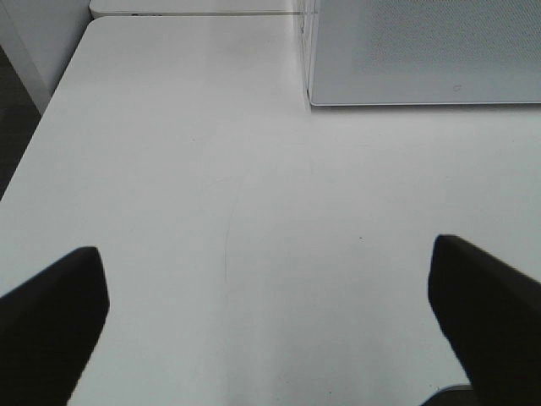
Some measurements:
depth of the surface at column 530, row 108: 54.8 cm
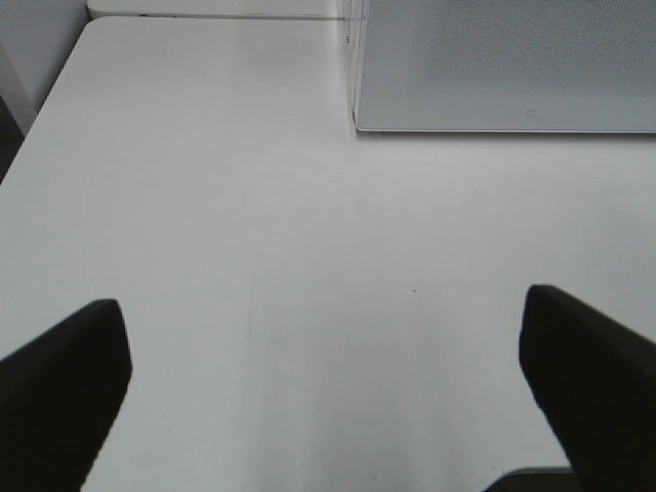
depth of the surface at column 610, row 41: 45.2 cm
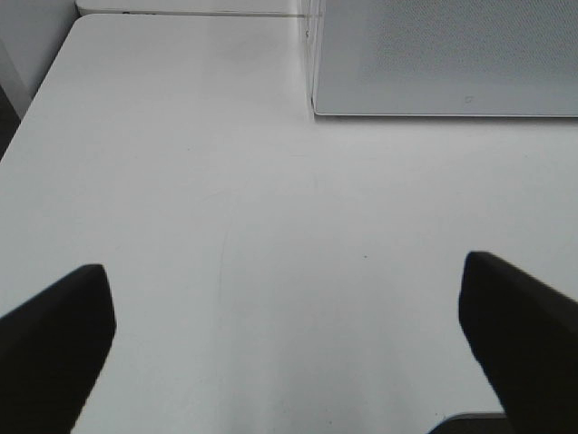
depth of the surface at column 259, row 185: 46.7 cm
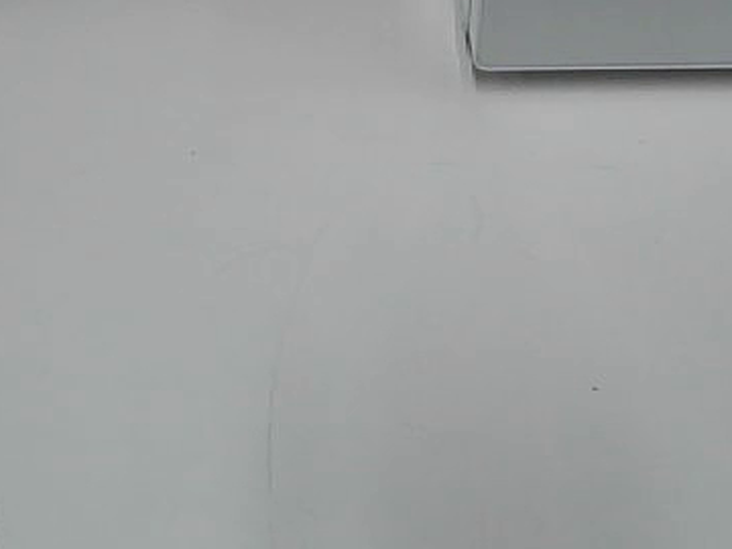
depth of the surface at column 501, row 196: 47.9 cm
